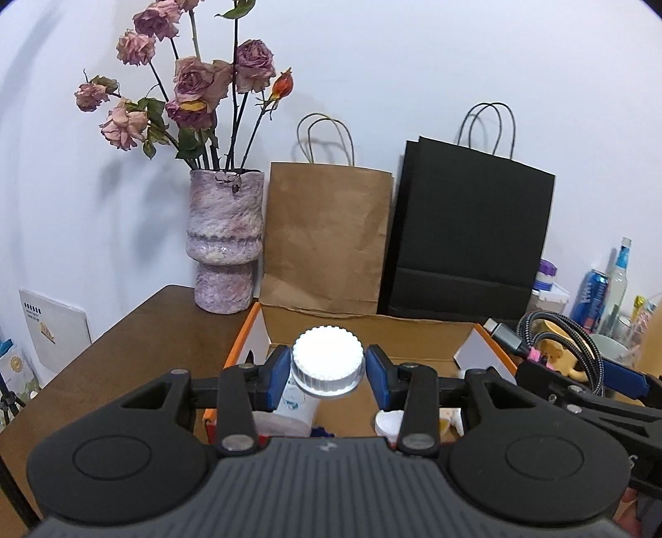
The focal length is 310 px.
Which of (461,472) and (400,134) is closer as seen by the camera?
(461,472)

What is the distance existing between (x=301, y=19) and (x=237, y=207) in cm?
39.9

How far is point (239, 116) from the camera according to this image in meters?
0.384

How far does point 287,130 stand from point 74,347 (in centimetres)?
92.9

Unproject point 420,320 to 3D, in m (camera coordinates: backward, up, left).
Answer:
(-0.439, -0.065, -0.134)

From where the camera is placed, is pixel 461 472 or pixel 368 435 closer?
pixel 461 472

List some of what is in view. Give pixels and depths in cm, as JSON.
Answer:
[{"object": "cardboard box", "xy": [372, 331], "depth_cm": 44.5}, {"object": "white-capped bottle", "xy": [327, 364], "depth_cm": 14.6}]

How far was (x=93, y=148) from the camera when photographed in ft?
1.785

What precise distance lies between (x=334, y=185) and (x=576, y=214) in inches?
21.75

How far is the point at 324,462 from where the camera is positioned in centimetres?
5.4

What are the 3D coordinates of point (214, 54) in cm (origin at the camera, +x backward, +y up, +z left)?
(-47.0, 44.6, 23.0)

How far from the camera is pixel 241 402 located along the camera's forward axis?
0.255 feet

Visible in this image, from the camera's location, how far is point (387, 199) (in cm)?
50.2

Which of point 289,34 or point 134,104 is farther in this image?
point 289,34

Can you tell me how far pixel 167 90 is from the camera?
49.3 centimetres

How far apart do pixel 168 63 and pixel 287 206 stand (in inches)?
16.99

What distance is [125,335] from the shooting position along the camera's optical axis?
0.405m

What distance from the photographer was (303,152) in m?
0.535
